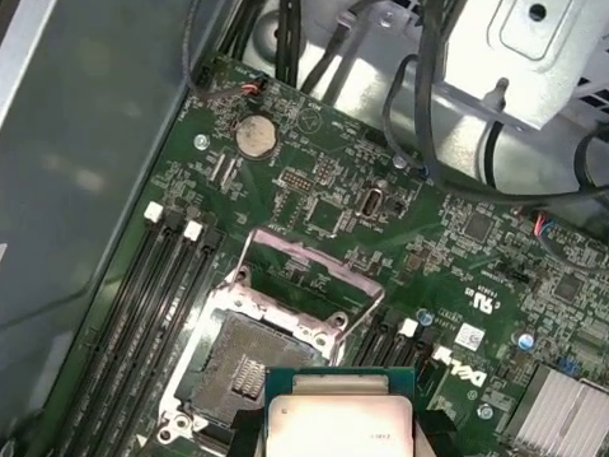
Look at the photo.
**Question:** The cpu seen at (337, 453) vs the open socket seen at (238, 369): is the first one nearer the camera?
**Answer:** yes

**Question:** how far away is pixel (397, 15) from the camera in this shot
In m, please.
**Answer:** 0.264 m

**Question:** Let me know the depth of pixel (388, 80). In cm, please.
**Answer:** 27.1 cm

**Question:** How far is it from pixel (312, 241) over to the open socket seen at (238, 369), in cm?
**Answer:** 7.7 cm

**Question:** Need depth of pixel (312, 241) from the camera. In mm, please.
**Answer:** 262 mm

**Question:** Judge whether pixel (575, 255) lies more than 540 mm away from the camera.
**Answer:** no

